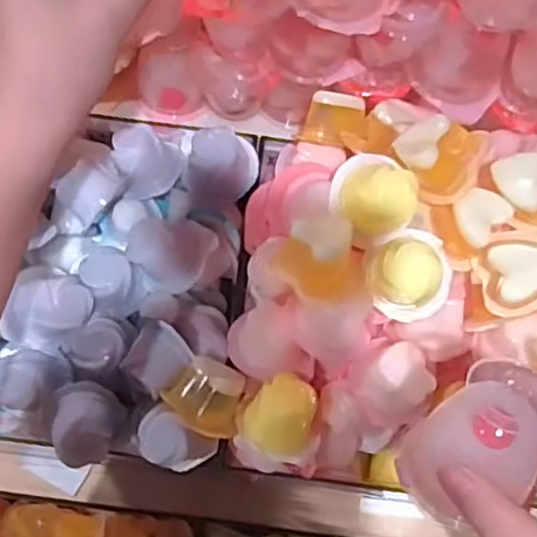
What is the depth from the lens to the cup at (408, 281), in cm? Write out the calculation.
Opposite edges: (408, 228), (408, 322)
Actual size parallel to the image plane ≈ 6.1 cm
Apparent size = 322 − 228 = 94 px
Focal length ≈ 700 px
Distance = focal length × actual size ÷ apparent size = 700 × 6.1 ÷ 94 = 45.4 cm
